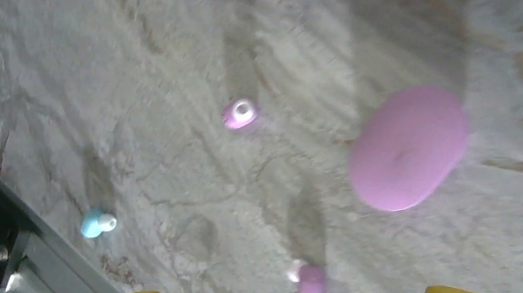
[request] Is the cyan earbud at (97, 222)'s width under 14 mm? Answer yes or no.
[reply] No.
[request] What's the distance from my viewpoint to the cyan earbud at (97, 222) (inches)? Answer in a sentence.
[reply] The cyan earbud at (97, 222) has a depth from the camera of 10.6 in.
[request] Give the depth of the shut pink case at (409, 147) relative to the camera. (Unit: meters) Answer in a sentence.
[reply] Seen from the camera, the shut pink case at (409, 147) lies at a depth of 0.163 m.
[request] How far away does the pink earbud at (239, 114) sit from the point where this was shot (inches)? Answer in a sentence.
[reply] The distance from the camera to the pink earbud at (239, 114) is 8.3 in.
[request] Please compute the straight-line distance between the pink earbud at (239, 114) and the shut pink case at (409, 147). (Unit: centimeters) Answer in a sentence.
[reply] The segment joining the pink earbud at (239, 114) and the shut pink case at (409, 147) has a length of 9.3 cm.
